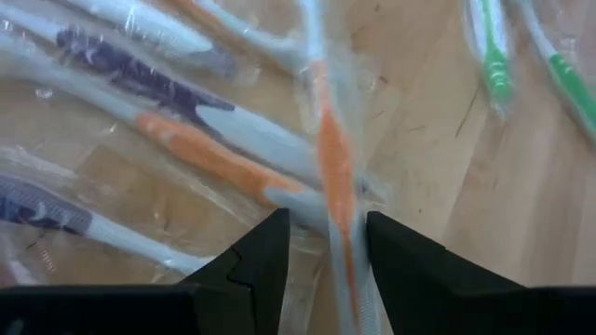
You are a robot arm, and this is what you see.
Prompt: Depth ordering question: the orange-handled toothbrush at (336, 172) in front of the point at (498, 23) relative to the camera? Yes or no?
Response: Yes

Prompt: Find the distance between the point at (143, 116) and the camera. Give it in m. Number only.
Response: 0.101

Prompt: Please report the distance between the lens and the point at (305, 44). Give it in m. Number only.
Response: 0.126

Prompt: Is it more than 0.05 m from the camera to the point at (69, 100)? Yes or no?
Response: Yes

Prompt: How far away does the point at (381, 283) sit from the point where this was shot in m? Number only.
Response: 0.092

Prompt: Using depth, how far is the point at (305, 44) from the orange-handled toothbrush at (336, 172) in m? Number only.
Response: 0.056

